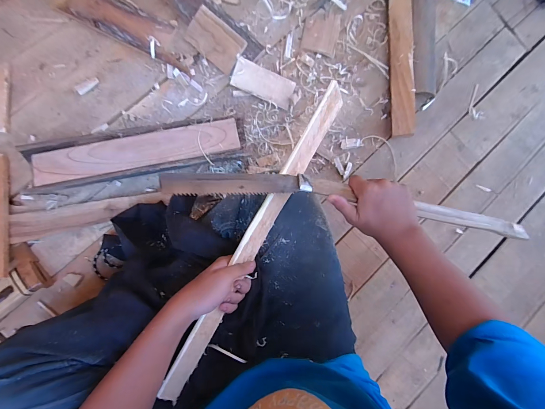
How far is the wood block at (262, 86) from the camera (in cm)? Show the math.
Edge pixels: (233, 68), (292, 97)
Physical size ≈ 14.4 cm
Size in pixels = √((292 - 233)² + (97 - 68)²) = 66 px
Focal length ≈ 270 px
Distance from the camera = focal length × physical size / size in pixels = 270 × 14.4 / 66 = 58.9 cm
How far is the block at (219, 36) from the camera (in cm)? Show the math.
Edge pixels: (190, 21), (237, 60)
Physical size ≈ 13.1 cm
Size in pixels = √((237 - 190)² + (60 - 21)²) = 61 px
Distance from the camera = focal length × physical size / size in pixels = 270 × 13.1 / 61 = 58.0 cm
